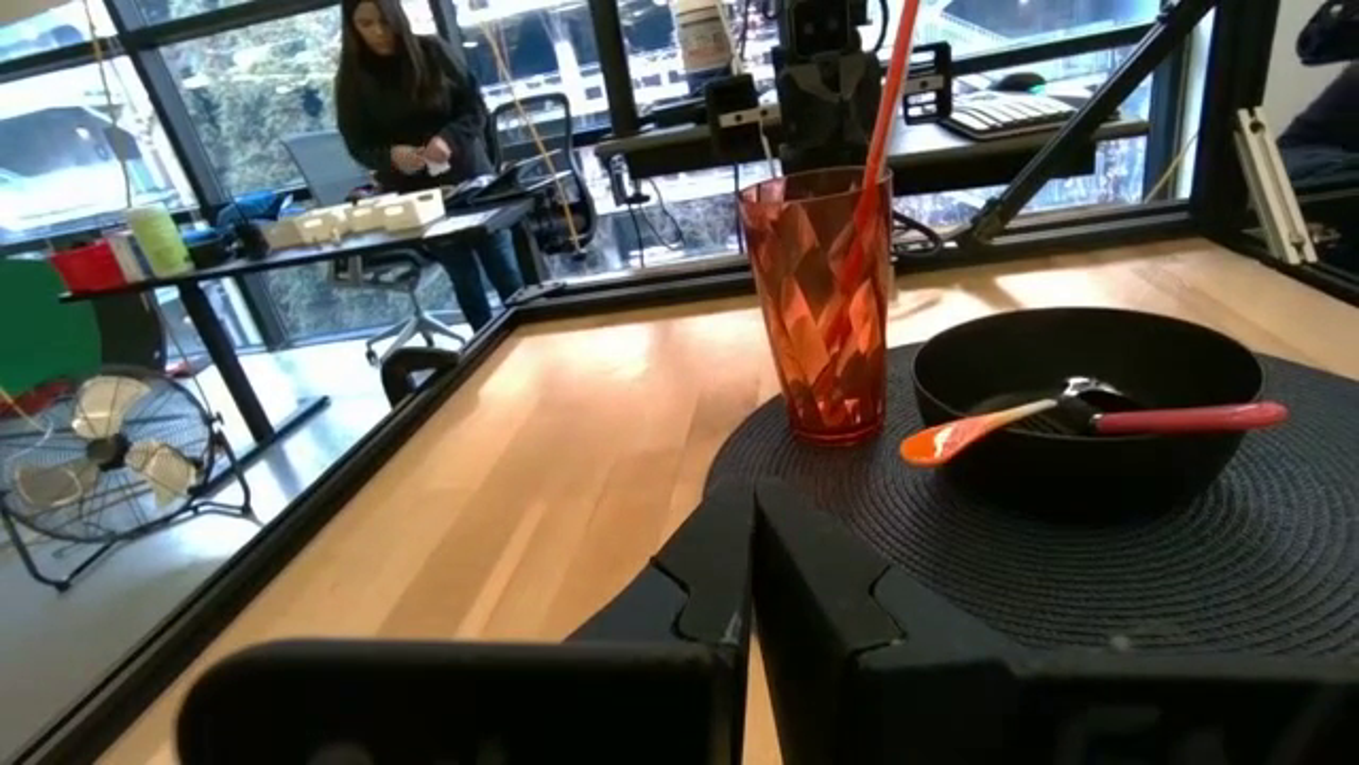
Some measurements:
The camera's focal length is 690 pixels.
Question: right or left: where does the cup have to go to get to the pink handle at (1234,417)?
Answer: Right

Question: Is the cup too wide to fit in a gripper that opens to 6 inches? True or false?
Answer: False

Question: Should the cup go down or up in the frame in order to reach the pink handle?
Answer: Down

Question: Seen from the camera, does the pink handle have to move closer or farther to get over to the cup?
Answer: Farther

